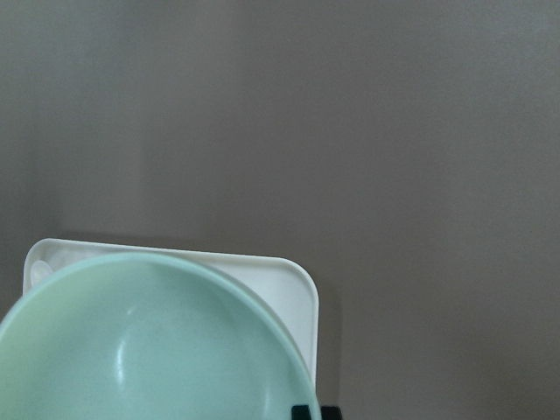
What's the camera-distance offset of the spot at 65,199 beyond the spot at 346,30? Use a full sentence.
=> Relative to the camera, the spot at 65,199 is deeper than the spot at 346,30 by 8.6 cm.
What's the camera-distance offset of the spot at 498,22 beyond the spot at 59,381? Use a full sentence.
=> Relative to the camera, the spot at 498,22 is deeper than the spot at 59,381 by 10.4 cm.
From the camera, how far is the spot at 463,265? Use a full sentence.
=> The scene depth at the spot at 463,265 is 29.4 cm.
The spot at 309,145 — depth? Use a full sentence.
=> The camera is separated from the spot at 309,145 by 33.2 cm.
